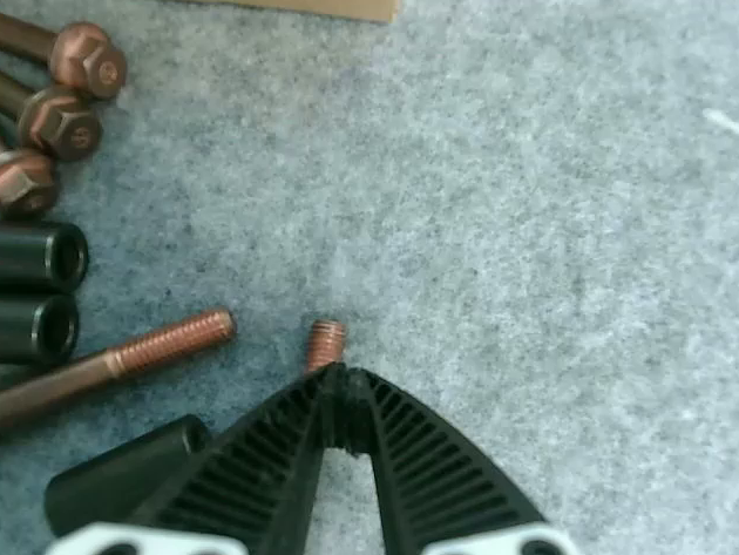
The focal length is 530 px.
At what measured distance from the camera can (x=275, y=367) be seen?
139 millimetres

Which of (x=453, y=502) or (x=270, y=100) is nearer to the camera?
(x=453, y=502)

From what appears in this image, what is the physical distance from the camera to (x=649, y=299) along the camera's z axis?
5.55 inches

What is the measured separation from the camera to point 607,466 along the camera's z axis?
135mm

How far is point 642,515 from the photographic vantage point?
0.133m

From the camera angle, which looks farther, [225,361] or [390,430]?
[225,361]

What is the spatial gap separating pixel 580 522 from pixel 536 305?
0.183ft

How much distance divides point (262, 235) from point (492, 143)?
0.226 ft

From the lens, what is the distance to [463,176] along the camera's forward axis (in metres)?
0.147

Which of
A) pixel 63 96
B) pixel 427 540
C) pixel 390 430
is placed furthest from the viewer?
pixel 63 96

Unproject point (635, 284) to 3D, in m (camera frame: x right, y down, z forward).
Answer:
(0.072, 0.002, 0.142)

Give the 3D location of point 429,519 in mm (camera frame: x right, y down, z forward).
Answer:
(9, 37, 82)

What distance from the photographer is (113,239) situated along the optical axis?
0.474ft

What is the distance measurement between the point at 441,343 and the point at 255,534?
7.4cm

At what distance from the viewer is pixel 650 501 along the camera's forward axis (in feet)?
0.438

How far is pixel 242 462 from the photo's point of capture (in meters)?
0.092

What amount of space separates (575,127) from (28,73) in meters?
0.155

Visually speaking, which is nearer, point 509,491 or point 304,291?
point 509,491

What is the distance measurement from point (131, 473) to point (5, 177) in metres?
0.077

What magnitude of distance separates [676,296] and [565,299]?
30 millimetres

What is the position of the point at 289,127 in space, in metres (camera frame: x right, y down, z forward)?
(-0.022, -0.042, 0.149)

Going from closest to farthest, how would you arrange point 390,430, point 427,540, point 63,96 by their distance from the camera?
point 427,540 < point 390,430 < point 63,96

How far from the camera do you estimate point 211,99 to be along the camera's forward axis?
15.1 cm
